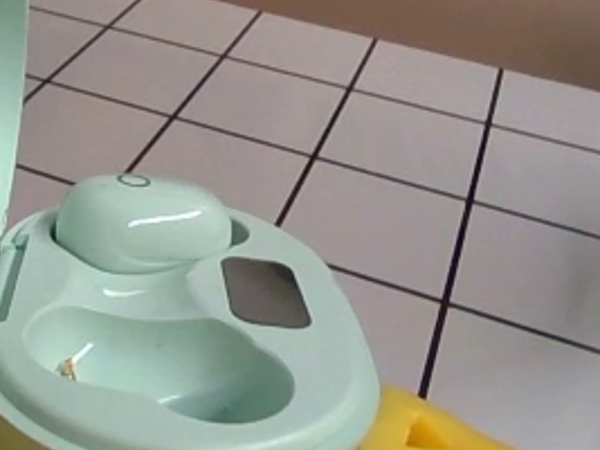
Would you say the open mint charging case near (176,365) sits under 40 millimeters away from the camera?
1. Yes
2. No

2

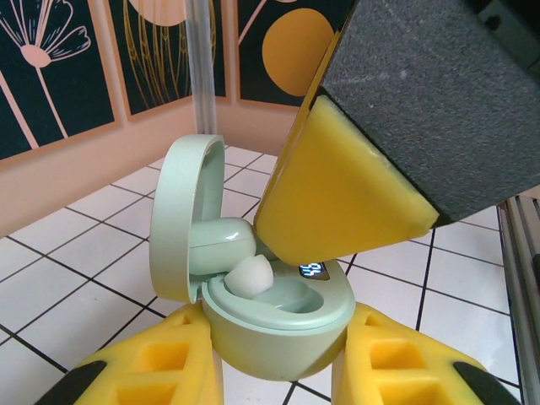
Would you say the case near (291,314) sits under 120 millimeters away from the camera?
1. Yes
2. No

1

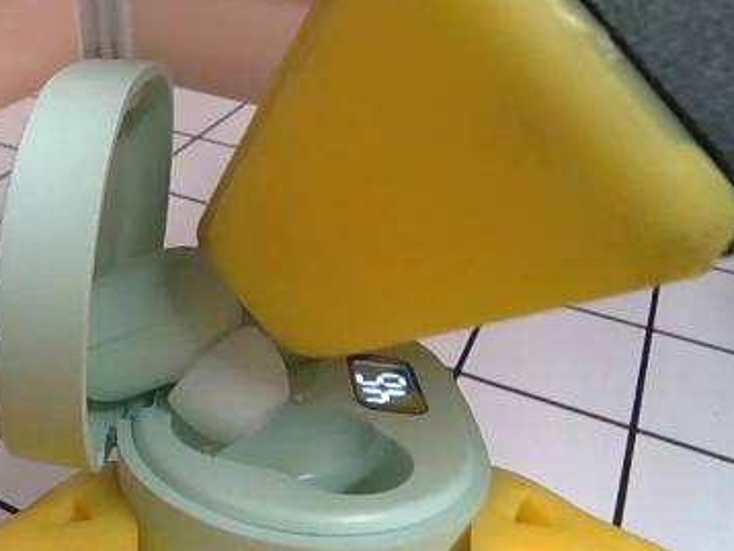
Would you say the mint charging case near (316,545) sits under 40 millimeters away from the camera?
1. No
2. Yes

1

